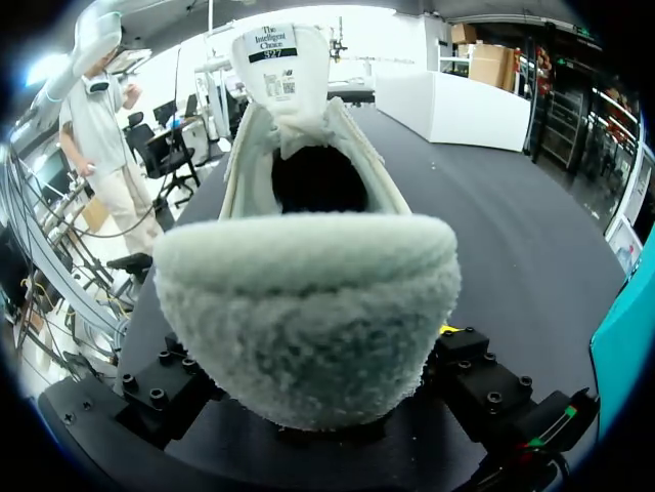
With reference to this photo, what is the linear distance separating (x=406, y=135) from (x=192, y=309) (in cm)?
44.7

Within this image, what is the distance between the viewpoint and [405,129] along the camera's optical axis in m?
0.415

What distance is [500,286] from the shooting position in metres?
0.127

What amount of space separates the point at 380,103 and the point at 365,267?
0.692 metres

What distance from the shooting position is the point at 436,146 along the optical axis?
0.338m

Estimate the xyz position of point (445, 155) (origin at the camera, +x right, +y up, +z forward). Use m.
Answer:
(0.197, 0.143, 0.304)

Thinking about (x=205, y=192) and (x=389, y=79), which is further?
(x=389, y=79)

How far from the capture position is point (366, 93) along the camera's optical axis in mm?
1254

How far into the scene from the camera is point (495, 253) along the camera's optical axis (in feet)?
0.494

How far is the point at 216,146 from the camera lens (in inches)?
64.42

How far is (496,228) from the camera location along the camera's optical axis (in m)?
0.174

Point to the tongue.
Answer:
(278, 62)

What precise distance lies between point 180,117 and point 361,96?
1.553 m

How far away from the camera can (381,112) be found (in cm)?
56.4

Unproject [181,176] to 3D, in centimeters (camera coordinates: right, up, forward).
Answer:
(-158.9, 69.6, 189.0)

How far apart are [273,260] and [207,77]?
211.6cm

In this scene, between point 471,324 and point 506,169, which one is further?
point 506,169
